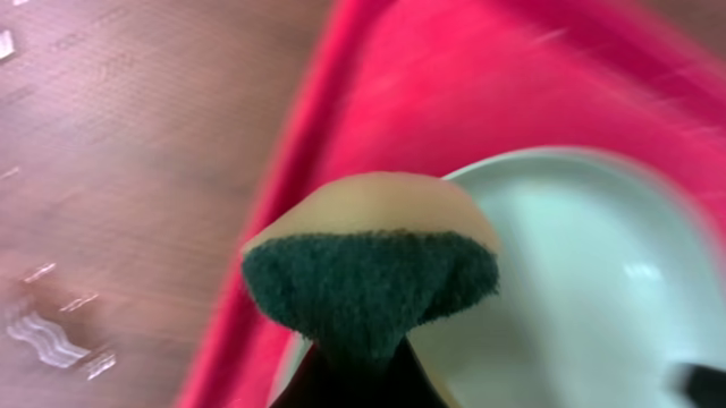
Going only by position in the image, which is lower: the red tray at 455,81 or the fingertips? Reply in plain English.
The fingertips are lower in the image.

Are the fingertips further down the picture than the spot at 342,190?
Yes.

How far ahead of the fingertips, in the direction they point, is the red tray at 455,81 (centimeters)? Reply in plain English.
Projected onto the approach axis, the distance from the fingertips to the red tray at 455,81 comes to 6.8 cm.

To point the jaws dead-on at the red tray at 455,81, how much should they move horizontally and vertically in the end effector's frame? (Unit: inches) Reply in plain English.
The in-plane displacement from the gripper axis to the red tray at 455,81 amounts to 1.3 in right and 2.1 in up.

